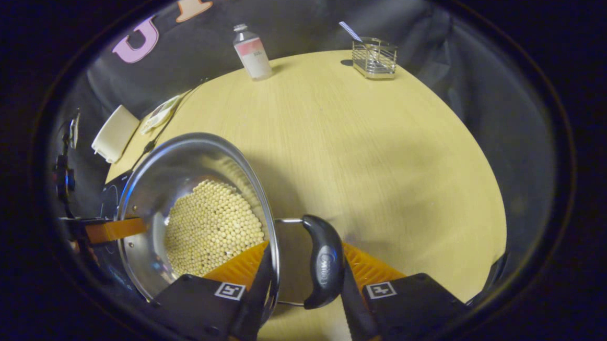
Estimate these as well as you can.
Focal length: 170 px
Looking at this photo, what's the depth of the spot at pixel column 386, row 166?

19.3 centimetres

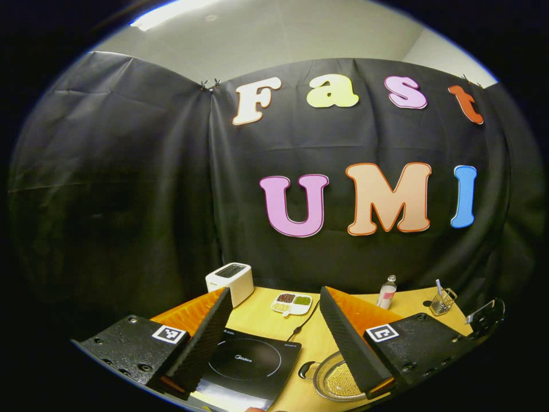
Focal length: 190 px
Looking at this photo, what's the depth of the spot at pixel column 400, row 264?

63.0 centimetres

